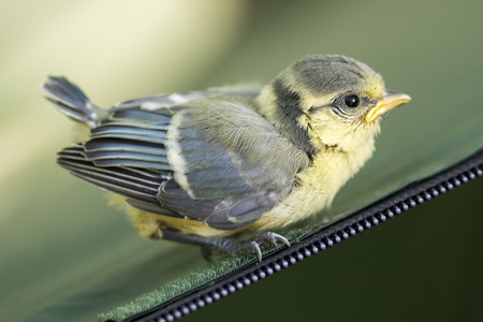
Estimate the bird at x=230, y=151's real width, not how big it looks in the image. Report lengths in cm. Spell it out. Three centimetres.
